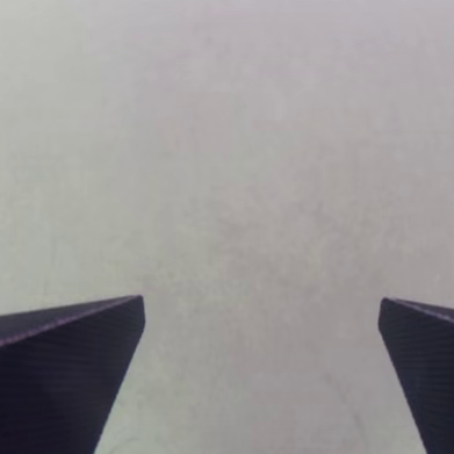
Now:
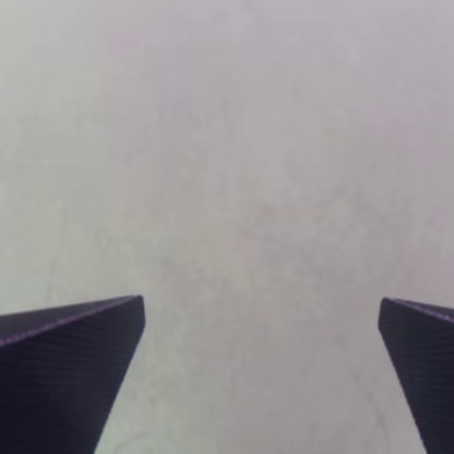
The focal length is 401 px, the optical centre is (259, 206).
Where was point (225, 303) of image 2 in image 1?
[202, 313]
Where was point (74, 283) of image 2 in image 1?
[65, 300]
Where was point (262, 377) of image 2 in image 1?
[240, 381]
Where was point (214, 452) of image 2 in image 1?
[199, 453]
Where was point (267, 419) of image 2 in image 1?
[248, 420]
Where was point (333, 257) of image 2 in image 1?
[300, 267]
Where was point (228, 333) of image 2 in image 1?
[205, 341]
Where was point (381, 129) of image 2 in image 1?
[340, 147]
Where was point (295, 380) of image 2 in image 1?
[271, 382]
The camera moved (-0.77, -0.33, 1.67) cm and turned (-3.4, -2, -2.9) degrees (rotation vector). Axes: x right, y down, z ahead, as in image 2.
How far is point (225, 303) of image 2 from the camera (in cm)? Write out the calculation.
Match in image 1: (202, 313)
Lens distortion: small
Corrected for the turn = (202, 313) rotated by (3.4, 2, 2.9) degrees = (212, 285)
Parallax in y = 285 - 303 = -18 px
Pixels from centre = 285 - 206 = 79 px
Depth = (focal length * move down - pixels from centre * move ahead) / parallax = (401 * (-0.33) - 79 * 1.67) / (-18) = (-132.33 - 131.93) / (-18) = -264.26 / (-18) = 14.7 cm
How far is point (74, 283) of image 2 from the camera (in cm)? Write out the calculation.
Match in image 1: (65, 300)
Lens distortion: too large to triangulate
Depth by eye ≈ 13.8 cm
